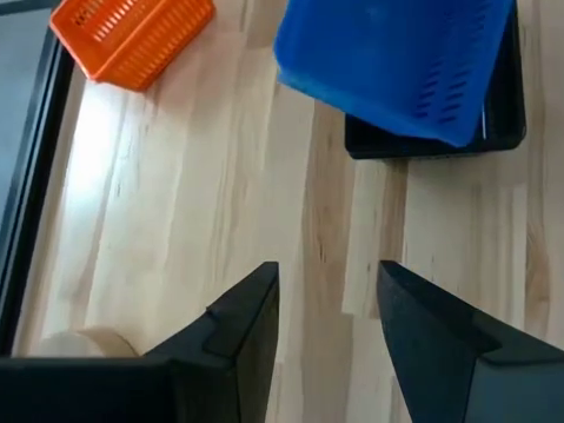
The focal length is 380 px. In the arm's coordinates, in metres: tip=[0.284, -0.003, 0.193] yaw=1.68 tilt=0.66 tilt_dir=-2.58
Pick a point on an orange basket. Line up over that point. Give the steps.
Orange basket: pixel (139, 45)
Going straight down, the gripper lands at: (398, 296)
Gap right in the image: about -0.228 m
Gap up in the image: about 0.244 m
Image right, in the arm's axes = (cos(yaw), sin(yaw)) = (cos(1.68), sin(1.68)) = (-0.109, 0.994)
Image up, in the arm's axes = (-sin(yaw), cos(yaw)) = (-0.994, -0.109)
Move = gap right * image right + gap up * image up = -0.228 * (-0.109, 0.994) + 0.244 * (-0.994, -0.109) = (-0.218, -0.253) m
Goal = tip + move = (0.284, -0.003) + (-0.218, -0.253) = (0.066, -0.256) m
Distance to move = sqrt((-0.218)^2 + (-0.253)^2) = 0.334 m
Lined up before the move (within 0.02 m)? 0.334 >= 0.02, so no
